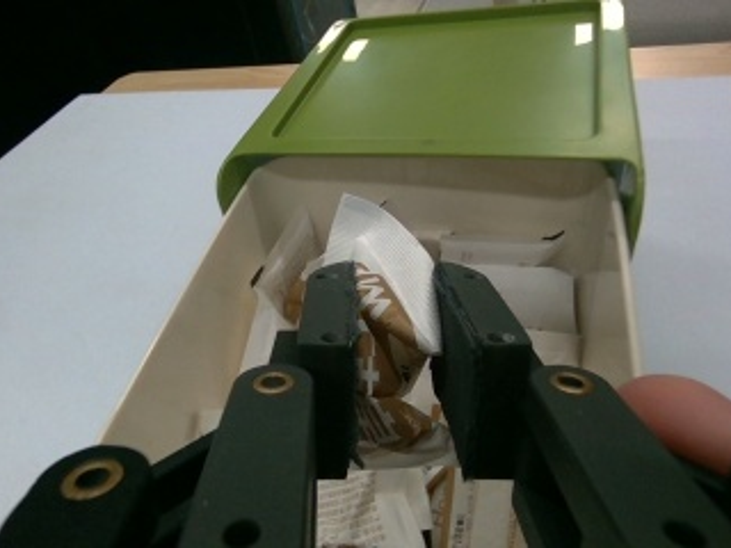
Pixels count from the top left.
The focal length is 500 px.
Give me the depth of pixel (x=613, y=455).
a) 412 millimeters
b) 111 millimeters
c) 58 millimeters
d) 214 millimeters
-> c)
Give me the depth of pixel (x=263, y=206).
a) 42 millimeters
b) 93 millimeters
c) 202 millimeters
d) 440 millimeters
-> c)
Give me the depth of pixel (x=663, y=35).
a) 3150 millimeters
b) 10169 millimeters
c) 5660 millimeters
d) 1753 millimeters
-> d)
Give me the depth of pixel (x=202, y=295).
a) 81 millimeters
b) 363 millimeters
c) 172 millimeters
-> c)
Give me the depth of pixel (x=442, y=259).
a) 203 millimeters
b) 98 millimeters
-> a)
